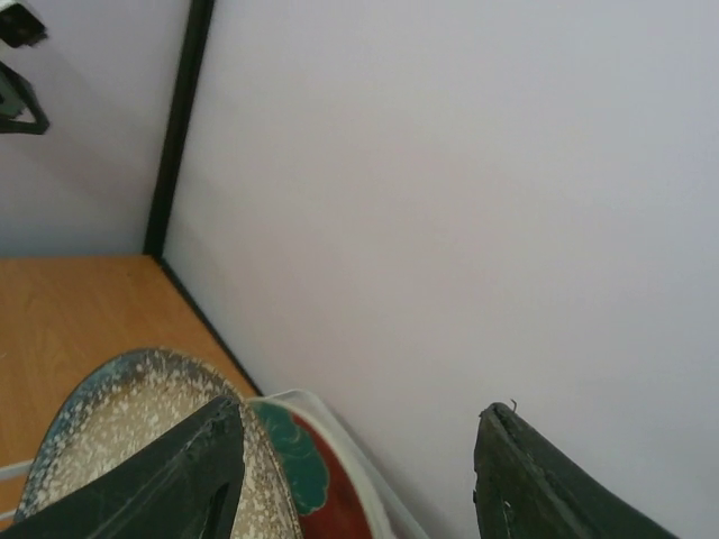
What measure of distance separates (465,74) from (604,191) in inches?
6.22

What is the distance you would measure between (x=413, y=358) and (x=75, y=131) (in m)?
0.645

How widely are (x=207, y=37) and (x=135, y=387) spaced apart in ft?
2.102

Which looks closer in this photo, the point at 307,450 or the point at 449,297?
the point at 307,450

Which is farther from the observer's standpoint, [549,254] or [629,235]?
[549,254]

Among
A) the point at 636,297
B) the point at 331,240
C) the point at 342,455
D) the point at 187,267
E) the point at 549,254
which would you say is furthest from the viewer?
the point at 187,267

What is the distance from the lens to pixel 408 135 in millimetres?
430

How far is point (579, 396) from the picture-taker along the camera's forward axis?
328mm

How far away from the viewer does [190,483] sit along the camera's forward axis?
68 millimetres

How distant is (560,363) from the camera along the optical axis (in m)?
0.337

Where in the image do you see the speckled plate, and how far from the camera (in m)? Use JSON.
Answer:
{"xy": [112, 420], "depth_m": 0.278}

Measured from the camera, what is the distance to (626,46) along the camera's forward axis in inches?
11.64

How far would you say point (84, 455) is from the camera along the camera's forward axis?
289 millimetres

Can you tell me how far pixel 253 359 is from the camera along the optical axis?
0.639m

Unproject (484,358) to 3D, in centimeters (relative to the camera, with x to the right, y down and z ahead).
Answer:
(10.9, 7.9, 38.1)

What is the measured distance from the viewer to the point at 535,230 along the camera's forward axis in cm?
34.6

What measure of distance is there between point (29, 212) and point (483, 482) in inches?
32.79

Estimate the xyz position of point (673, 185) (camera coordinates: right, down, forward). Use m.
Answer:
(0.204, -0.053, 0.282)
